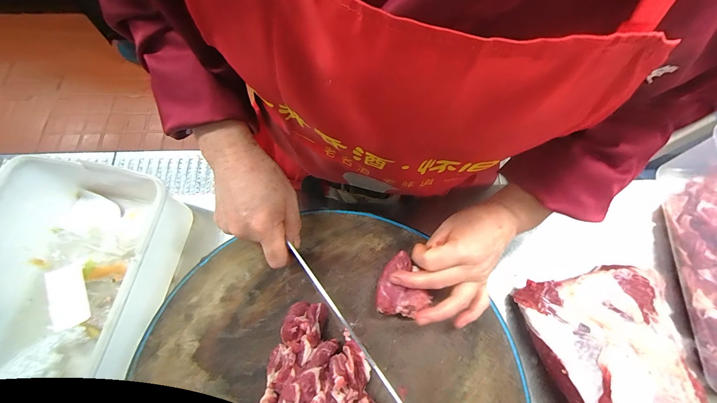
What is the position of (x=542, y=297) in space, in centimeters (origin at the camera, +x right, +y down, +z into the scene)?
(22.0, 11.4, 36.1)

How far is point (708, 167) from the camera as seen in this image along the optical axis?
43.5cm

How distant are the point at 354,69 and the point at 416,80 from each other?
3.3 cm

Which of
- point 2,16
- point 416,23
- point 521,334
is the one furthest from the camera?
point 2,16

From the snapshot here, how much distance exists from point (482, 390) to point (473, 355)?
0.106 feet

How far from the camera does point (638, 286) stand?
34.5 centimetres

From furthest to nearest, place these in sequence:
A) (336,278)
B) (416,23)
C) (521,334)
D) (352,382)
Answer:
(521,334) → (336,278) → (352,382) → (416,23)

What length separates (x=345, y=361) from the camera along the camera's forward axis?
0.301 metres

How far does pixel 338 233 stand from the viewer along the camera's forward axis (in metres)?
0.363

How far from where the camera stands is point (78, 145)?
115.3 cm

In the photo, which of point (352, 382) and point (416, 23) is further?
point (352, 382)

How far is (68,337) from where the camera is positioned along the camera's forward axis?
0.358 meters

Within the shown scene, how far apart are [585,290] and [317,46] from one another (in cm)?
38.6

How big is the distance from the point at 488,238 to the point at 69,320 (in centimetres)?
49.0

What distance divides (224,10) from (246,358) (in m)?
0.317

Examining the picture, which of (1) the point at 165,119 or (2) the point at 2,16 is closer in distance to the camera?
(1) the point at 165,119

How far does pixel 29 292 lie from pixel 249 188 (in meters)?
0.380

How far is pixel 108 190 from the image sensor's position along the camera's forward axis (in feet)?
1.460

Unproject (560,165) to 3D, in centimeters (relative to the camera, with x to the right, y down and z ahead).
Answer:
(18.5, -3.3, 27.6)

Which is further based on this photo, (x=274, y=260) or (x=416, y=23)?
(x=274, y=260)

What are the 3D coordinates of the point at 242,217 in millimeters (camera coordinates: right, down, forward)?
(-103, 14, 267)

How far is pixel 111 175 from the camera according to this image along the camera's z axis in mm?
403

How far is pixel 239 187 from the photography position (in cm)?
26.8
